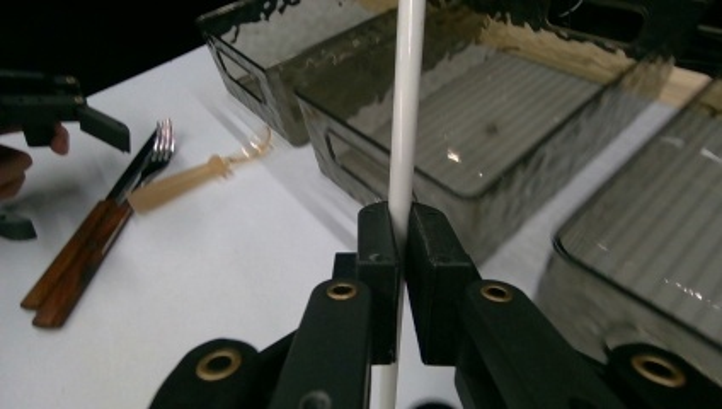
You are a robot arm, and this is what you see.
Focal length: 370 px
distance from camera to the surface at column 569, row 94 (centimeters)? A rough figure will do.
32
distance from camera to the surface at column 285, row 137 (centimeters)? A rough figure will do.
34
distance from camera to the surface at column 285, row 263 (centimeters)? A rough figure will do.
25
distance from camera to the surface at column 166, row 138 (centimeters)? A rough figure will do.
35
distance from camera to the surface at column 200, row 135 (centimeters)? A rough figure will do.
37
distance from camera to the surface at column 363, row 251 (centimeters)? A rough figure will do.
8
